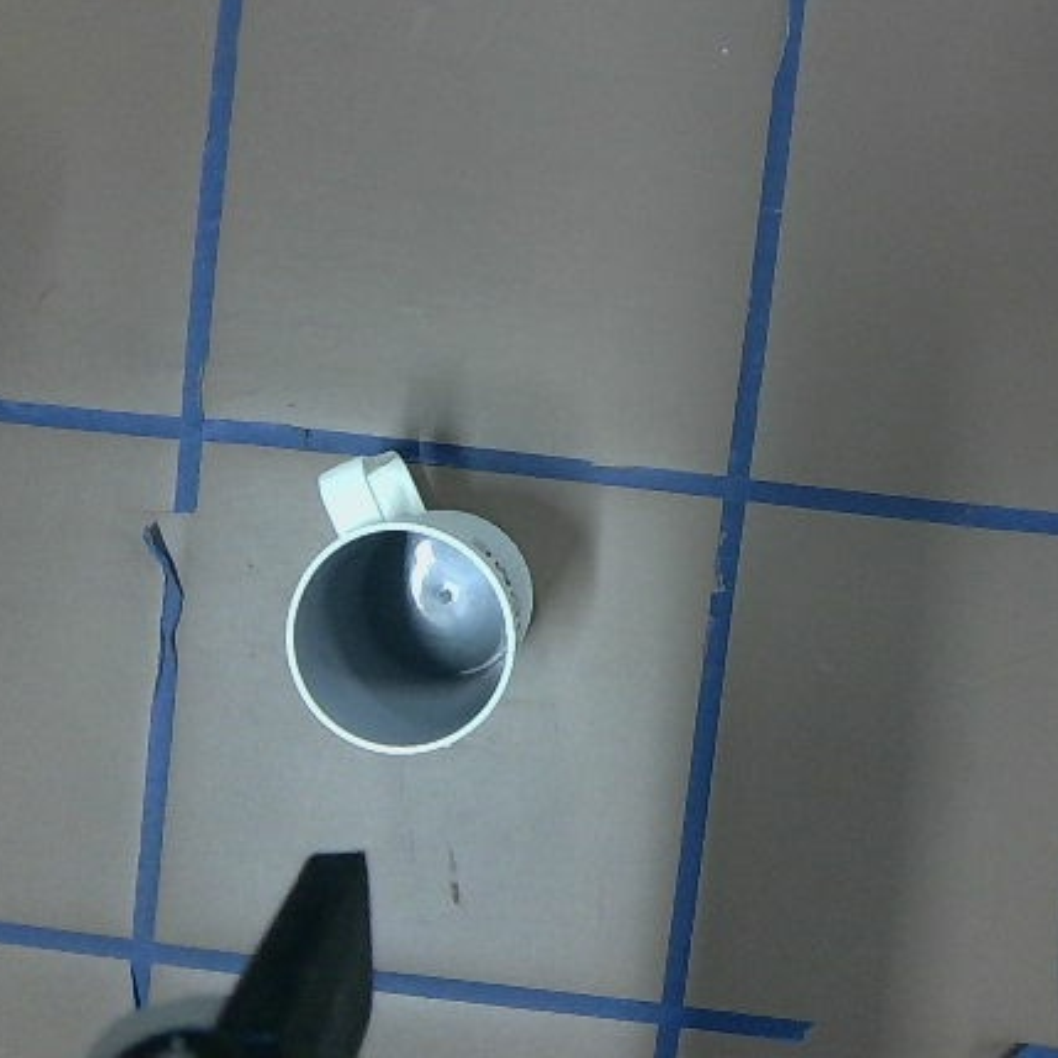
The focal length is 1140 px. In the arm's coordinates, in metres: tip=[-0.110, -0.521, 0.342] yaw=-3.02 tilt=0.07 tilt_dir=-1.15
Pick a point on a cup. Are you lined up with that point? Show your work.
Cup: at (405, 639)
Where the gripper would land: (665, 568)
Gap right in the picture ≈ -0.114 m
Gap up in the picture ≈ -0.030 m
Picture right, in the arm's axes = (cos(yaw), sin(yaw)) = (cos(-3.02), sin(-3.02)) = (-0.993, -0.121)
Picture up, in the arm's axes = (-sin(yaw), cos(yaw)) = (0.121, -0.993)
Move = gap right × picture right + gap up × picture up = -0.114 × (-0.993, -0.121) + (-0.030) × (0.121, -0.993) = (0.110, 0.044) m
Target = tip + move = (-0.110, -0.521) + (0.110, 0.044) = (0.000, -0.477) m
Length of the move = √(0.110² + 0.044²) = 0.118 m
Lined up (within 0.02 m)? 0.118 ≥ 0.02, so no
